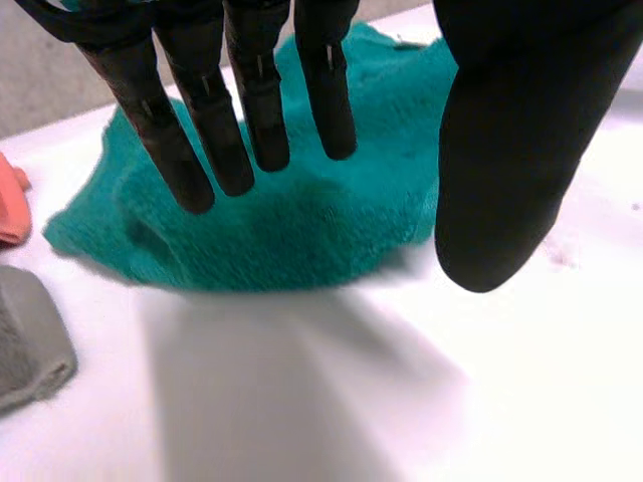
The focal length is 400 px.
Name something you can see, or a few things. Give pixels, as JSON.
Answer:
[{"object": "green towel", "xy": [302, 222]}]

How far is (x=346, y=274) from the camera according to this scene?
8.25 inches

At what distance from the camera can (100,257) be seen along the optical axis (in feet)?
0.798

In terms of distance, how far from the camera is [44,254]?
263mm

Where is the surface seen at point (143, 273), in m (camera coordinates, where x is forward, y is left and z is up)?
(0.229, 0.105, -0.017)

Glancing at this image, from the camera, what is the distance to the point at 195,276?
0.216 m

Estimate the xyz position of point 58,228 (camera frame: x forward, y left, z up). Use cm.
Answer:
(26.3, 17.7, 1.1)

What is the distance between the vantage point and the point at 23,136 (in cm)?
58.3

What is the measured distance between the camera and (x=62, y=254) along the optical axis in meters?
0.258

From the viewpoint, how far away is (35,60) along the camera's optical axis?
572 millimetres

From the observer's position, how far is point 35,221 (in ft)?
1.025

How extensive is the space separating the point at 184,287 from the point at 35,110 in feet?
1.877

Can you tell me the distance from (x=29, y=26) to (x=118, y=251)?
0.529 meters
